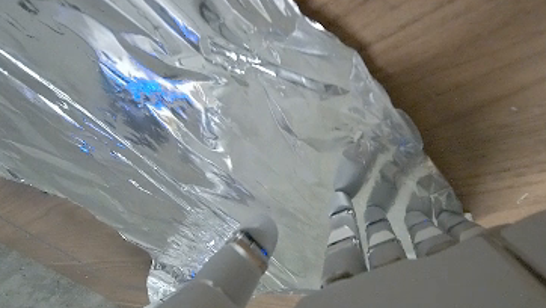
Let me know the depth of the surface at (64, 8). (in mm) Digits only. 158
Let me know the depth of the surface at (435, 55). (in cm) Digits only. 10.7
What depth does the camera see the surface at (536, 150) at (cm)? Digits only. 11.0
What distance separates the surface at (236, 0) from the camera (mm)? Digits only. 123
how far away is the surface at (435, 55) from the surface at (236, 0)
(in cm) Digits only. 7.0
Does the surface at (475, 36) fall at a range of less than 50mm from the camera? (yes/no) no
